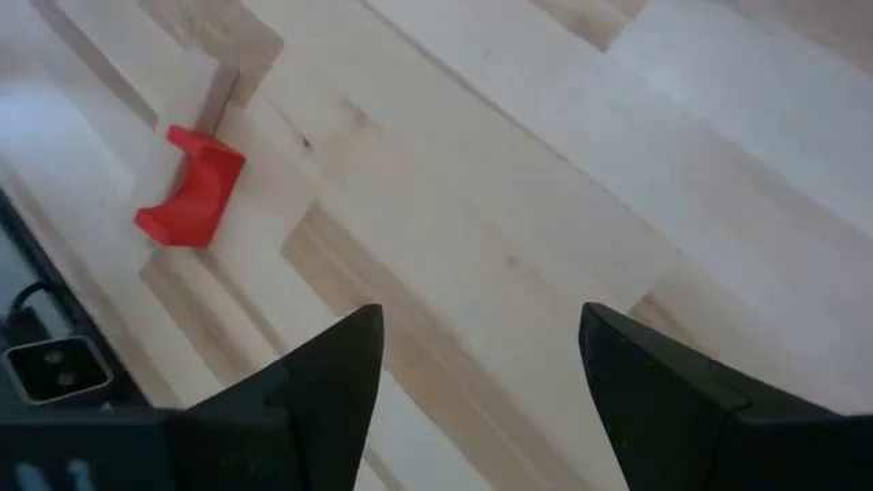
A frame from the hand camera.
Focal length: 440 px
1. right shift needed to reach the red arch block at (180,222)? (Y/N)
N
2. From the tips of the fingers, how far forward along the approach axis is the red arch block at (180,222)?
143 mm
